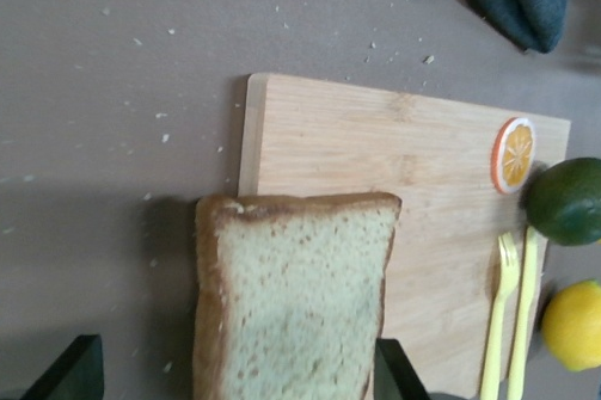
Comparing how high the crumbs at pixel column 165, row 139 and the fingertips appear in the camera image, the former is higher.
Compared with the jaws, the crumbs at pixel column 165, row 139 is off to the left.
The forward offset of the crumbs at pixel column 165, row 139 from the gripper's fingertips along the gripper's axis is 5 cm.
